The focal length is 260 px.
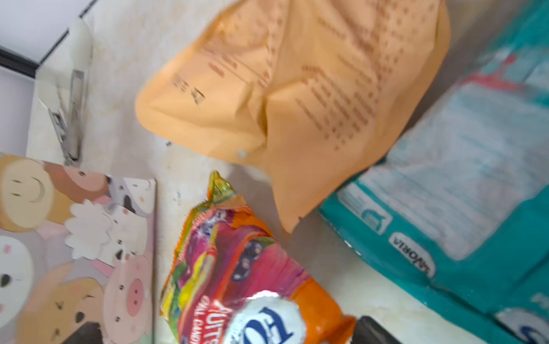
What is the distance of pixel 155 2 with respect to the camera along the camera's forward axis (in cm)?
32.3

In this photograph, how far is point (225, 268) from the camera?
143 mm

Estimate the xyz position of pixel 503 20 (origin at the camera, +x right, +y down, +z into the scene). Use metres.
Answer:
(0.107, -0.067, 0.152)

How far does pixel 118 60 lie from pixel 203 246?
0.329m

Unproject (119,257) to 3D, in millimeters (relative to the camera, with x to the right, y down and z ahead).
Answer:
(-129, 67, 195)

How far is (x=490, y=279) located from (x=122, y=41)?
1.451 feet

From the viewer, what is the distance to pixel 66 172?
0.582ft

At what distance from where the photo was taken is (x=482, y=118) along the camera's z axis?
117 mm

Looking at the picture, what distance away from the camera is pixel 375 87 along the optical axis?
142 mm

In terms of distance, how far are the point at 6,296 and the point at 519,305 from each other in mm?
238

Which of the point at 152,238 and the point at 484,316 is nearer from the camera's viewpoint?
the point at 484,316

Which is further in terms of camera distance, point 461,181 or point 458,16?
point 458,16

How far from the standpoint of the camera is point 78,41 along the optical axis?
1.305 feet

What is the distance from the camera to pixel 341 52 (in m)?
0.143

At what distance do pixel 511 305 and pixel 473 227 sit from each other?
0.025 m

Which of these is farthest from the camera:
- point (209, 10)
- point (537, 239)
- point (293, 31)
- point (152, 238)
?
point (209, 10)

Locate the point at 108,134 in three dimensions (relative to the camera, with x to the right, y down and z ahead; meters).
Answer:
(-0.239, -0.050, 0.339)

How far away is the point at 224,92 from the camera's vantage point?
0.155m

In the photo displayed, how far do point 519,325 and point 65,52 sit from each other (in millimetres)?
688

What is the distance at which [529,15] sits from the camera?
11.7cm

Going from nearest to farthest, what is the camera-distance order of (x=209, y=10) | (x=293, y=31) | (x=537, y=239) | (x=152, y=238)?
(x=537, y=239) → (x=293, y=31) → (x=152, y=238) → (x=209, y=10)

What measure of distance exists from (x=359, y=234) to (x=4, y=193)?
21.0cm

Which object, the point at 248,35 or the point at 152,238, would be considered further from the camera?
the point at 152,238
